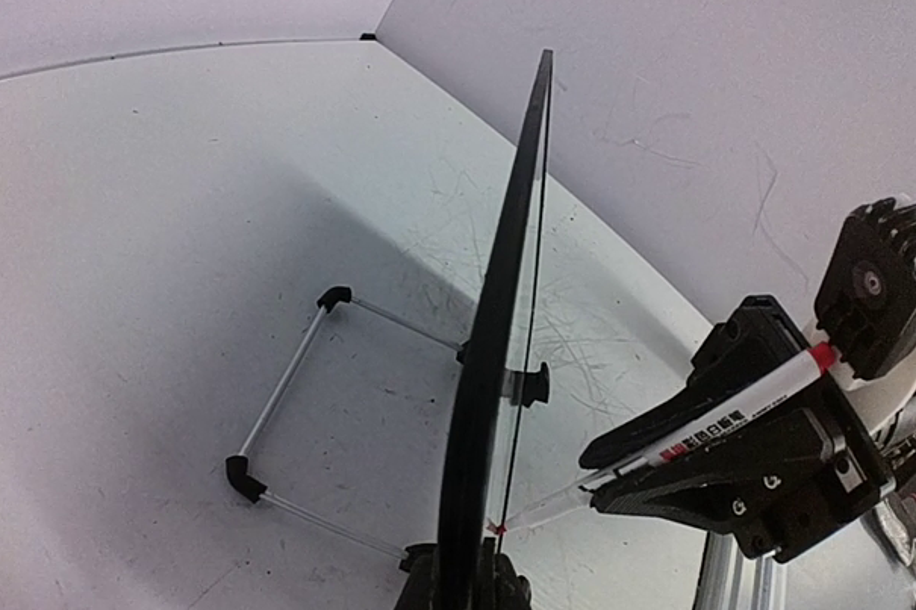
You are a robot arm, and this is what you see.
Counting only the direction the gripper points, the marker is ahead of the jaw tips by six centimetres.
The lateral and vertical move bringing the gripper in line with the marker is eleven centimetres to the right and one centimetre up.
